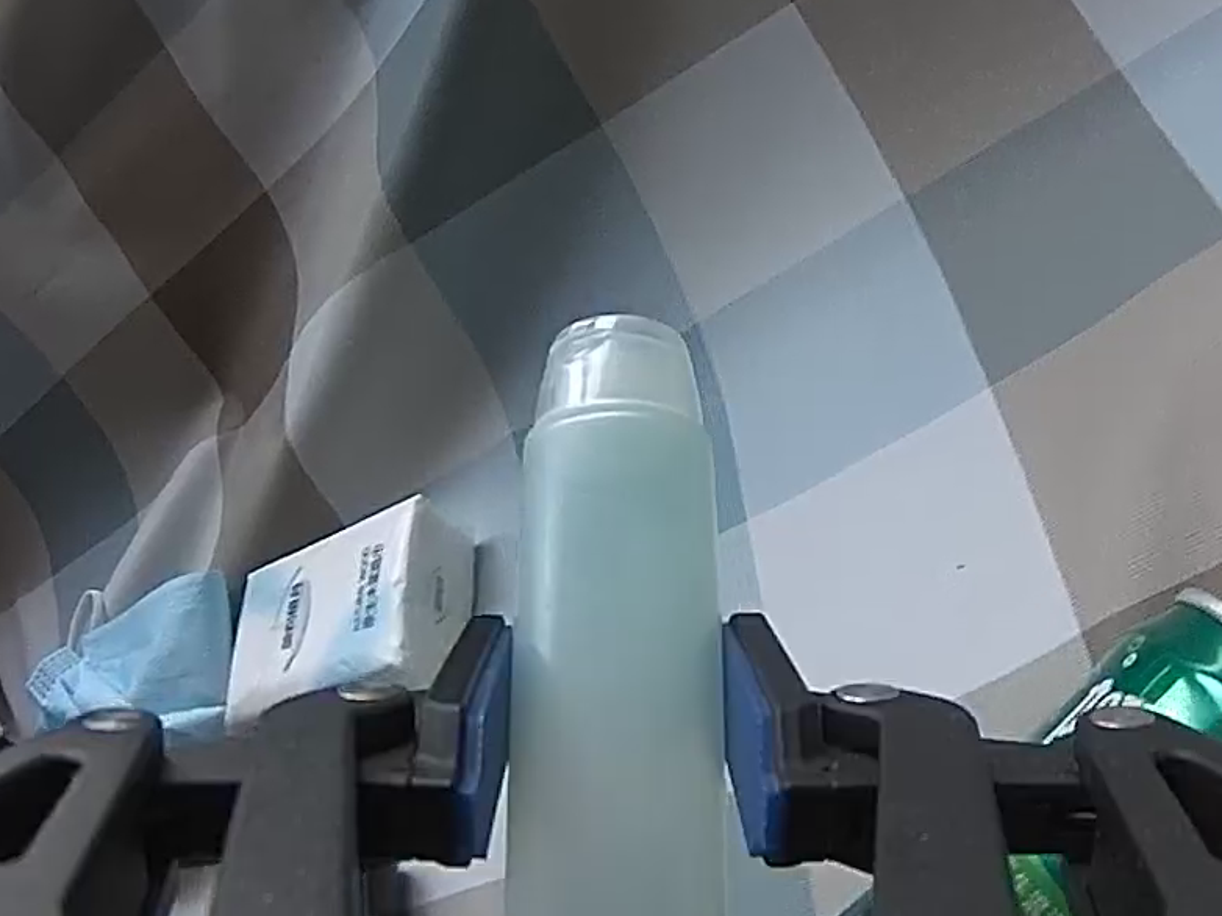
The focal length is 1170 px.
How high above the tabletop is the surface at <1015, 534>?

It's 0 millimetres up.

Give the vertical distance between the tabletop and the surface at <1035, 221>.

Its height is 0 millimetres.

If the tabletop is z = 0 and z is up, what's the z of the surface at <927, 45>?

It's 18 millimetres up.

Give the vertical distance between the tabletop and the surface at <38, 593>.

Its height is 33 millimetres.

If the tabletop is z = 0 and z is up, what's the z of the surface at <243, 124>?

Its height is 93 millimetres.

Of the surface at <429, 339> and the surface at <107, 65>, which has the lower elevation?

It's the surface at <429, 339>.

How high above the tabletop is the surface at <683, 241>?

It's 15 millimetres up.

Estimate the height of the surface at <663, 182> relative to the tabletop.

Its height is 25 millimetres.

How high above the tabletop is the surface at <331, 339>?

It's 50 millimetres up.

